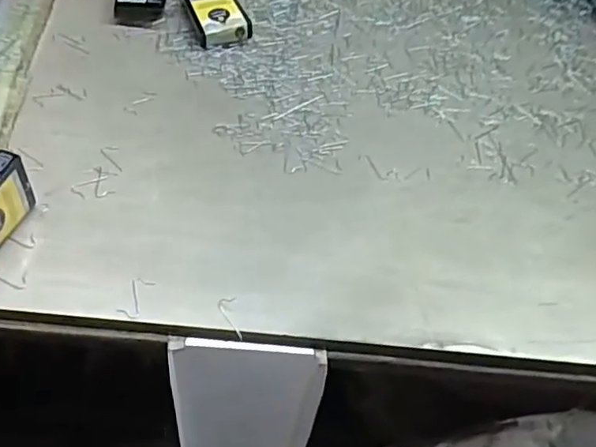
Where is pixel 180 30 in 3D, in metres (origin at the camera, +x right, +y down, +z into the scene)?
(-0.131, -0.213, 0.648)

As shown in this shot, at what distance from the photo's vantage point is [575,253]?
54.5 cm

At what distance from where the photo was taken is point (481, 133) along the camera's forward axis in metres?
0.621

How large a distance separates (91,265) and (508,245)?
351mm

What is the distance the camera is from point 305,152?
22.04 inches

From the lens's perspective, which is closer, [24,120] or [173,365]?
[173,365]

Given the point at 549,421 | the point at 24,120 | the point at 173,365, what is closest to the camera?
the point at 173,365

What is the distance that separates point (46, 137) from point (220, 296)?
22.6 cm

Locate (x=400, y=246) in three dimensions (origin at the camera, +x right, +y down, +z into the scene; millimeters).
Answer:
(83, 20, 513)

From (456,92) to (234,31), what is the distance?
0.785 feet

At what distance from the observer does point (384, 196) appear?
54.4 cm

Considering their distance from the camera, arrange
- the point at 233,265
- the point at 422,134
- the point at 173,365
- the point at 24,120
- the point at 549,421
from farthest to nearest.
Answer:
1. the point at 549,421
2. the point at 422,134
3. the point at 24,120
4. the point at 233,265
5. the point at 173,365

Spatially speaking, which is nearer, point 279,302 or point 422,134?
point 279,302

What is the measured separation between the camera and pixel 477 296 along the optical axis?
1.629 feet

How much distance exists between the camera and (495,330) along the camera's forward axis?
47.9 centimetres

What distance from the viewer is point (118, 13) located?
0.638 meters

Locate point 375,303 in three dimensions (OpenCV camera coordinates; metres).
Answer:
(0.059, 0.064, 0.475)

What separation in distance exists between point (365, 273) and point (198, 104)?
234 mm

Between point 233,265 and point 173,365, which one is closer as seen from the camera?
point 173,365

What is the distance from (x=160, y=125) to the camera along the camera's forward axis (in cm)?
54.9

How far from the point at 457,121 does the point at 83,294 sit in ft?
1.335

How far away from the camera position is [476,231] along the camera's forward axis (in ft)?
1.761

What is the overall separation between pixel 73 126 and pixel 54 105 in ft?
0.121
